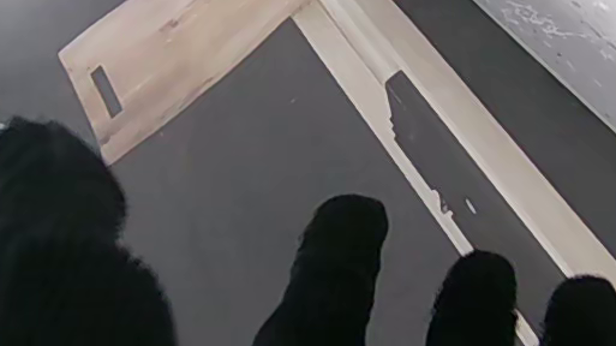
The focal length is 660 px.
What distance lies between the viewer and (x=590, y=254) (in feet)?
1.670

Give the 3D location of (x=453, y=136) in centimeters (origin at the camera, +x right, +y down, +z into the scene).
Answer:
(13.5, -3.4, 59.7)

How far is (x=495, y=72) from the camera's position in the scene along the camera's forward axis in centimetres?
59.6

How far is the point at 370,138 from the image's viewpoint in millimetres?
636

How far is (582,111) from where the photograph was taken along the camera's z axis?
0.545 metres

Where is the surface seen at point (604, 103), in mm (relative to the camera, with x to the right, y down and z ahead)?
(235, -55, 504)

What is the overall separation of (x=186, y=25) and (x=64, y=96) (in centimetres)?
17.9

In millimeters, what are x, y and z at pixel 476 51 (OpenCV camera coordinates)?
(160, -116, 612)

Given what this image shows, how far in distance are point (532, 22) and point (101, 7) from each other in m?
0.573

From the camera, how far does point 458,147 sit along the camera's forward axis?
1.938 ft

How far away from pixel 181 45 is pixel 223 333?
350 millimetres

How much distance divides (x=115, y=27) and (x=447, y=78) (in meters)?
0.446

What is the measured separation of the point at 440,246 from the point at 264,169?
8.03 inches

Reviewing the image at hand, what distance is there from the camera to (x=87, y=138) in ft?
2.595

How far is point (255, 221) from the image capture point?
2.164 ft

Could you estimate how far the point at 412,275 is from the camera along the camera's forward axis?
0.571 meters

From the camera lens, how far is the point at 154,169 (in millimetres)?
734
